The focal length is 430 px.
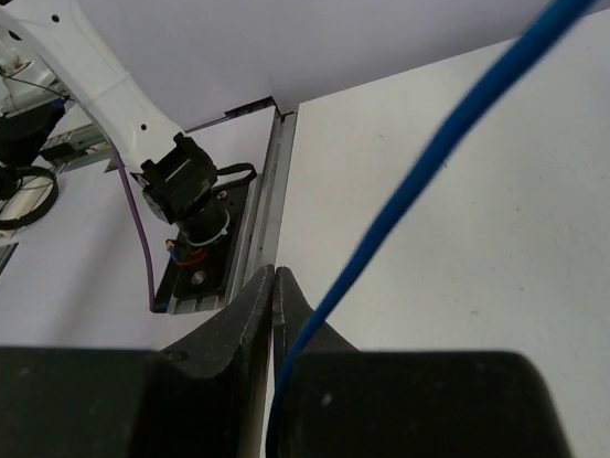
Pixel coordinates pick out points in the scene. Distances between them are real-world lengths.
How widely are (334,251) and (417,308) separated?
0.397 feet

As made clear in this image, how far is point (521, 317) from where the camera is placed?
358 millimetres

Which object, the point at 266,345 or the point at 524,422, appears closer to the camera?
the point at 524,422

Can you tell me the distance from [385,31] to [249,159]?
0.295 meters

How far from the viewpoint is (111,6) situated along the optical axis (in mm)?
678

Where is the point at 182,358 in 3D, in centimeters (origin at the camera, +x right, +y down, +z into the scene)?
(-2.0, 2.1, 7.0)

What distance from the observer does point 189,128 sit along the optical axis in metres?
0.840

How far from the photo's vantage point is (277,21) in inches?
26.87

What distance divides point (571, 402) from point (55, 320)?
23.98 inches

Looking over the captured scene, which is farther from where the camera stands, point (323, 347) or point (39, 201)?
point (39, 201)

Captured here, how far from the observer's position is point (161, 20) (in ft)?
2.262

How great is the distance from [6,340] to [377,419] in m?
0.736

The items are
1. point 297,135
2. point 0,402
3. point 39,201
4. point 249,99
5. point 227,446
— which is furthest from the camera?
point 39,201

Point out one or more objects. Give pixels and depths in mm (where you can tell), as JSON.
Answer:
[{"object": "black headset", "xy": [6, 194], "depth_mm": 857}, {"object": "cable", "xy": [436, 157]}]

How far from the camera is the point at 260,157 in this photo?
2.206 ft

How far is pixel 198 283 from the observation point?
0.523 m

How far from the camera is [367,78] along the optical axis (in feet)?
2.436

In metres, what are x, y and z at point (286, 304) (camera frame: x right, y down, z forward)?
(-0.005, 0.018, 0.105)
